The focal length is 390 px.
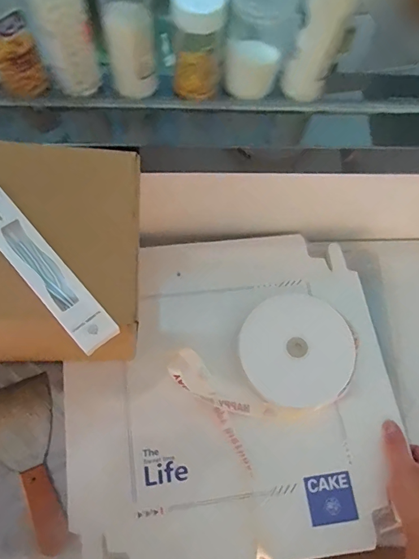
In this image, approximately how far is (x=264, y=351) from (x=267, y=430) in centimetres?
9.5

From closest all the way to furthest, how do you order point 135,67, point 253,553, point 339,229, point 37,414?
point 135,67
point 253,553
point 37,414
point 339,229

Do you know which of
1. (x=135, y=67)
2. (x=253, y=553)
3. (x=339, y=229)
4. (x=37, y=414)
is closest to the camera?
(x=135, y=67)

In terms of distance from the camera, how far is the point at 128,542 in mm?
408

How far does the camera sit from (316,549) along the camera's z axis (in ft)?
1.34

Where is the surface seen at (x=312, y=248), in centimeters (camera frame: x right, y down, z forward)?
(14.9, -4.2, 56.2)

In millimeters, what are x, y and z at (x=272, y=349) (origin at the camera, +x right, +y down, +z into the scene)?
(79, 89, 480)

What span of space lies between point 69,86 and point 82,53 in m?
0.04

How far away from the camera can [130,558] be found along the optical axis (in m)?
0.40

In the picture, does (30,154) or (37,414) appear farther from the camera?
(37,414)

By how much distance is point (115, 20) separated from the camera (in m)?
0.34

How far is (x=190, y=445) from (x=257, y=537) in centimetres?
12.4

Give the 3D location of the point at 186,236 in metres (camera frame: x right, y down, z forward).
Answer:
(-0.031, -0.056, 0.547)

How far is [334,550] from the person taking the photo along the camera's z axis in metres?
0.41

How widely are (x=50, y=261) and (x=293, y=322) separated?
0.29 meters

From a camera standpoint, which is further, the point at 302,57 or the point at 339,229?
the point at 339,229

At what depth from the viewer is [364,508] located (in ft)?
1.38

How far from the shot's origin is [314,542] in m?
0.41

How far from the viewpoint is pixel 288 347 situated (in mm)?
477

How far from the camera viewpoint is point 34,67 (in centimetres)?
36.9

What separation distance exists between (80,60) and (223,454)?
16.74 inches

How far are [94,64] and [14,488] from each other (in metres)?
0.45
